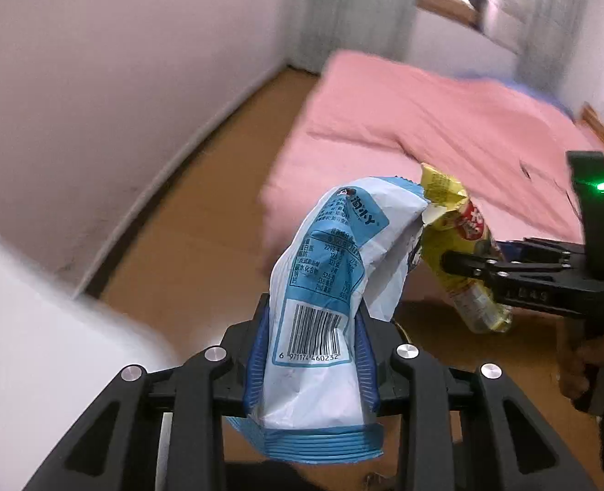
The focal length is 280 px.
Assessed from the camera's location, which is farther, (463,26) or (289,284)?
(463,26)

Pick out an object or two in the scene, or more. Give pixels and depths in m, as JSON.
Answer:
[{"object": "wooden floor", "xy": [197, 235], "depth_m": 1.026}, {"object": "yellow snack box", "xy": [463, 249], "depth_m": 0.191}, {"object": "pink cover", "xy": [435, 125], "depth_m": 1.041}]

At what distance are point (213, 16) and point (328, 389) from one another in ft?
4.728

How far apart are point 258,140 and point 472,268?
1.499 meters

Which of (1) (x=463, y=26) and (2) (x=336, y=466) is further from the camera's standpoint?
(1) (x=463, y=26)

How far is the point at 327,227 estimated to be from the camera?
11.0cm

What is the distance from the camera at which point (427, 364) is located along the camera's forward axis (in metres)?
0.073

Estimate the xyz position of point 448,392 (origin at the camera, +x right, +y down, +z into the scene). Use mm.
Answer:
(42, 44, 67)

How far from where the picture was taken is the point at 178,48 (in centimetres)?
82.7

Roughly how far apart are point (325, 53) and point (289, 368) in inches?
108.06

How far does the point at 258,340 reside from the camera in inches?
3.69

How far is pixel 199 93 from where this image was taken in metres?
1.136

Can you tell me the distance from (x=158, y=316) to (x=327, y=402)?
2.875 feet

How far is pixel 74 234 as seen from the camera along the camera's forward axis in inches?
25.11

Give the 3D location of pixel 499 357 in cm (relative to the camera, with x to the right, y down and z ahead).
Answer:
(74.7, 43.9, 82.6)

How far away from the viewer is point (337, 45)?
2061 mm

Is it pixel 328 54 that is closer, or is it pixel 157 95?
pixel 157 95

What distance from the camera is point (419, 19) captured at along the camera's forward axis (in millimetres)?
1689
